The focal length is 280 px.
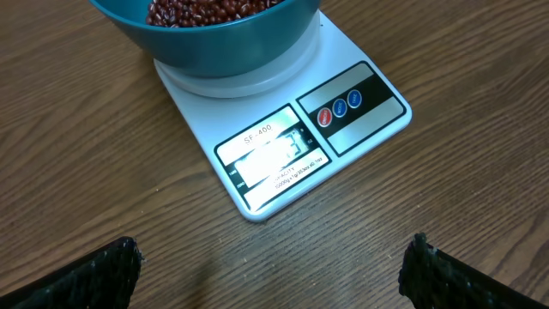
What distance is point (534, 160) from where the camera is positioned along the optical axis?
0.684 feet

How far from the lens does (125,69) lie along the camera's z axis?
266 mm

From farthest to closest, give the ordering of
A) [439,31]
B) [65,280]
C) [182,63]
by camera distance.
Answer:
[439,31], [182,63], [65,280]

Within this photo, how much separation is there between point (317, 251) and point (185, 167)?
11.9 centimetres

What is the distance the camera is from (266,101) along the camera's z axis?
21.6 centimetres

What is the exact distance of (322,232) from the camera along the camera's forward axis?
0.647ft

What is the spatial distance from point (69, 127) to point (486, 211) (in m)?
0.34

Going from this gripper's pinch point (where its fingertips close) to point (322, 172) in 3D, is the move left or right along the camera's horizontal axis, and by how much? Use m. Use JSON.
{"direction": "right", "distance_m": 0.034}

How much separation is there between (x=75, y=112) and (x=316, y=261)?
0.24 meters

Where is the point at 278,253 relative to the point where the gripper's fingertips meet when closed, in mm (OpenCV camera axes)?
(3, 34, 98)

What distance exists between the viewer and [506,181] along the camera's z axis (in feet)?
0.67

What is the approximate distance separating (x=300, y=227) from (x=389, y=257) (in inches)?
2.49

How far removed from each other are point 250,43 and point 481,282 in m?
0.15

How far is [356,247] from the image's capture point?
0.19 metres

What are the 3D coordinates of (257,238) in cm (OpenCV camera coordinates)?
(-1.3, 5.9, 19.8)

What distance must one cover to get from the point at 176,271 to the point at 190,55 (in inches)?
5.64

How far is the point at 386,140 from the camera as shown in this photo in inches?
8.72

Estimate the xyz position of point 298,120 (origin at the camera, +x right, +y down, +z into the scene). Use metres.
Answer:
(0.017, -0.027, 0.211)

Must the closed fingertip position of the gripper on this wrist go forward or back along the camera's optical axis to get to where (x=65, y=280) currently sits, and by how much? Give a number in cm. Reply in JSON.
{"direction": "back", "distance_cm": 3.2}

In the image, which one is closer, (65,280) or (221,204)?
(65,280)

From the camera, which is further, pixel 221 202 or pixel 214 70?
pixel 221 202

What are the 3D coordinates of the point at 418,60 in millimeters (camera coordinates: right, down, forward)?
(129, -86, 251)

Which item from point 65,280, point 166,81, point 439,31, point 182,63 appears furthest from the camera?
point 439,31

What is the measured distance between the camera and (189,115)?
0.22m

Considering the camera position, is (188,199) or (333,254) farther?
(188,199)

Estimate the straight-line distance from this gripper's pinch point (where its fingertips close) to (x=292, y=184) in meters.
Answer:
0.10

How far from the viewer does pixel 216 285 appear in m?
0.19
